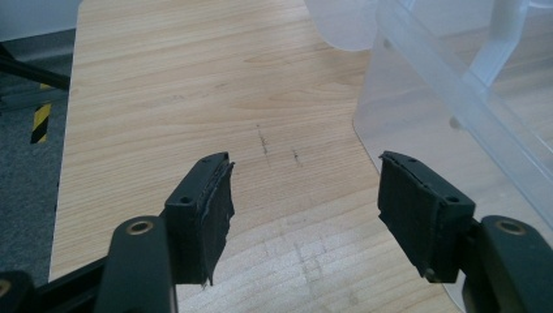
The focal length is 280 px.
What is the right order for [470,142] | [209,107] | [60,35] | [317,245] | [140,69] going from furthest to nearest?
[60,35]
[140,69]
[209,107]
[317,245]
[470,142]

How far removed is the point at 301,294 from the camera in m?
0.163

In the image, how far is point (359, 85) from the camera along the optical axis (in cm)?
25.5

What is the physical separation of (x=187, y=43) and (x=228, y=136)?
0.432 feet

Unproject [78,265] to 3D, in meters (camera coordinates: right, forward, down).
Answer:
(-0.122, 0.173, 0.067)

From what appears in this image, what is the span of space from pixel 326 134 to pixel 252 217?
8.8 centimetres

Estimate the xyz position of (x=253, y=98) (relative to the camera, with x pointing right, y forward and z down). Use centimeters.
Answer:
(-2.0, 24.8, -5.0)

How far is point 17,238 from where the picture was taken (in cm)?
79.5

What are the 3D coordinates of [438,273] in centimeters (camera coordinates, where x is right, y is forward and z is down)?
(4.3, 7.5, 3.1)

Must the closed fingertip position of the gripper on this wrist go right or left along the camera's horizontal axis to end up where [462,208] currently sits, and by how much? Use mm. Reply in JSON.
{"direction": "right", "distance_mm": 36}

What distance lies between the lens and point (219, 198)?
0.086 m

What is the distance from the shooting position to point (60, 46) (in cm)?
121.5

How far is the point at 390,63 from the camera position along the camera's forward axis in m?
0.164

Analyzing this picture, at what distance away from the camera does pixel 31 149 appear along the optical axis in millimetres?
955

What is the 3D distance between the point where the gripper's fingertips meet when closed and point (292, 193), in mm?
87

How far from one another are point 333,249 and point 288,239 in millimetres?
28

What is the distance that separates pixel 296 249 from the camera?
0.177m

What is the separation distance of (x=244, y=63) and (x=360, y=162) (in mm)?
147

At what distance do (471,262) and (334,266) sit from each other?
112mm

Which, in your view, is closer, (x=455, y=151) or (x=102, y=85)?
(x=455, y=151)

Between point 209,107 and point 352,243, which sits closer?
point 352,243

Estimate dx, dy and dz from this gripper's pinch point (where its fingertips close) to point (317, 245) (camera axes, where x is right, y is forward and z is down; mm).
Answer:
(16, 64, 49)

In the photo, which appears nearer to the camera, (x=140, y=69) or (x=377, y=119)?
(x=377, y=119)

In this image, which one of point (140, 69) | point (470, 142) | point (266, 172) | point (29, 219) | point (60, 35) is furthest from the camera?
point (60, 35)

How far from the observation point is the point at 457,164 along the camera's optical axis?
0.135 m

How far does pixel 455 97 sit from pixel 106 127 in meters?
0.244

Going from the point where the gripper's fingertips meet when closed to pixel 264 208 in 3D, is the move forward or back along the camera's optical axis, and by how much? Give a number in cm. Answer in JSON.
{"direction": "forward", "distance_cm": 7.9}
